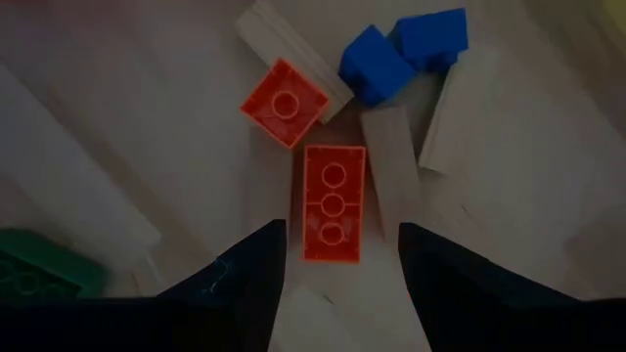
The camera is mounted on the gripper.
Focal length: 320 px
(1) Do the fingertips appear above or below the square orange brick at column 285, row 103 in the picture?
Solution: below
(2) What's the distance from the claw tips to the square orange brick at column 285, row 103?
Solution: 0.07 metres
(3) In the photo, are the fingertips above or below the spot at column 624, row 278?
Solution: above
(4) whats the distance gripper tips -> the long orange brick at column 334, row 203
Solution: 0.06 metres
